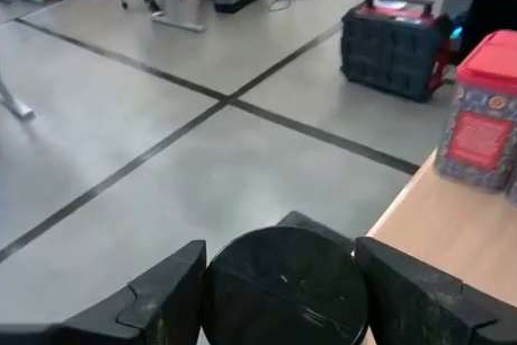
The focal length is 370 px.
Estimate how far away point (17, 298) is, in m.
1.401
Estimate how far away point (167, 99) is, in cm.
234.7
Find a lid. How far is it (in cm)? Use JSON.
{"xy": [285, 293], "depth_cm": 9.3}
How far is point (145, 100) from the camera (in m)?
2.388
